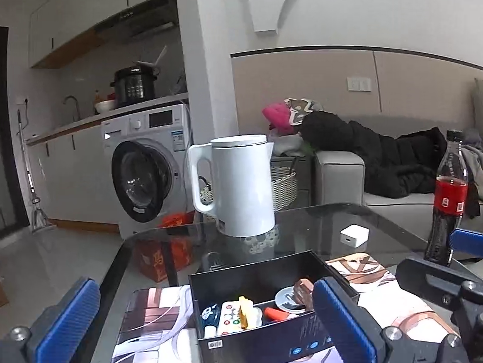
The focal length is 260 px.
Input: Which of the white kettle at pixel column 241, row 186 and the yellow clip at pixel column 246, row 312 is the camera farther from?
Output: white kettle
Input: Set the gripper width for the white kettle at pixel column 241, row 186: how wide is it in cm? Round it.
Output: 19
Input: Tell which is farther away: the white disc at pixel column 285, row 297 or the black open box at pixel column 266, row 344.
Output: white disc
Input: Find the distance between the black open box at pixel column 266, row 344 and the white kettle at pixel column 241, row 186. Give it in cm. Round it.
Output: 38
